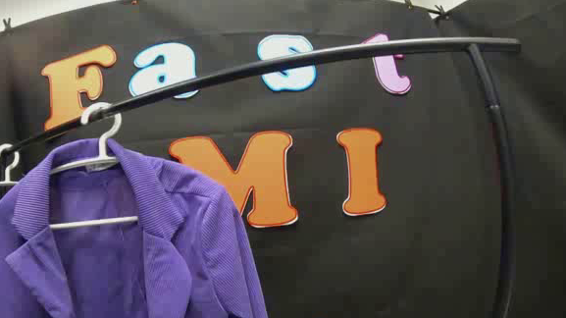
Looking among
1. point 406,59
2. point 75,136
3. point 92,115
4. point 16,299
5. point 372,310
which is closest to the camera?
point 16,299

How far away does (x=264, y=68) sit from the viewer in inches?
14.12

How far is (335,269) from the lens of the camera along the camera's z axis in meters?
0.964

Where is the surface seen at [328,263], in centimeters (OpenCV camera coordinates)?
(15.7, 37.5, 96.1)

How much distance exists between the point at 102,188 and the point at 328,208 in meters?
0.717

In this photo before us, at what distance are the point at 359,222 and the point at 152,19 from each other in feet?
3.523

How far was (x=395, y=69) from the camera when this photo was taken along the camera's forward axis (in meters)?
1.143

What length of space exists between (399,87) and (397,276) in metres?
0.777

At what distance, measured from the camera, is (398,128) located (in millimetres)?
1095

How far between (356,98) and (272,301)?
32.42 inches

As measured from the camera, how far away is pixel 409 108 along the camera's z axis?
112.2cm

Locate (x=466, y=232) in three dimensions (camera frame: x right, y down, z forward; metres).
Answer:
(0.754, 0.291, 1.082)

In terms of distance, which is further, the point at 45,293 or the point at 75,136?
the point at 75,136

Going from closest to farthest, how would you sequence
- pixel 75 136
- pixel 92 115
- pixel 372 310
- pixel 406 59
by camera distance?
pixel 92 115 → pixel 75 136 → pixel 372 310 → pixel 406 59

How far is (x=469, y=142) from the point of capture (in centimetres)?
116.0

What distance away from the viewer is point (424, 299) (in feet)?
3.327

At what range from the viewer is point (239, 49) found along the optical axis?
1.023 meters

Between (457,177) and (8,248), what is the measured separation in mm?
1351

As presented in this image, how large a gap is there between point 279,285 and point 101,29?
1.175m

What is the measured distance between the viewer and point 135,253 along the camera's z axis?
0.418m

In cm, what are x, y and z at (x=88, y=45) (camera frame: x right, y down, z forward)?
(-64.4, -48.5, 88.8)

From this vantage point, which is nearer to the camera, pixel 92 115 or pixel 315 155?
pixel 92 115

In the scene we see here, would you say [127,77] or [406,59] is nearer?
[127,77]
